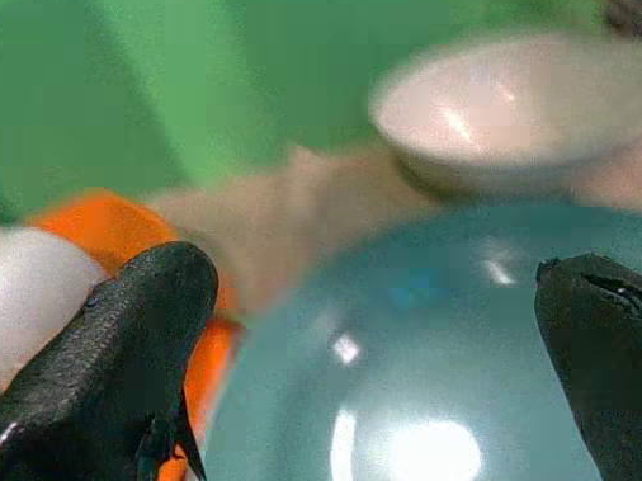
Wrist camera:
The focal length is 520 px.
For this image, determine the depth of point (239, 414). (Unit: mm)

About 193 millimetres

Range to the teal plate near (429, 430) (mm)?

About 191 millimetres

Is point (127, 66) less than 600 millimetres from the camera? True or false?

True

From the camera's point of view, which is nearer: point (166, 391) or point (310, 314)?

Point (166, 391)

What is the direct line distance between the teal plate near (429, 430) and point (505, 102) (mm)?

About 223 millimetres

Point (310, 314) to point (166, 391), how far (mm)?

About 147 millimetres

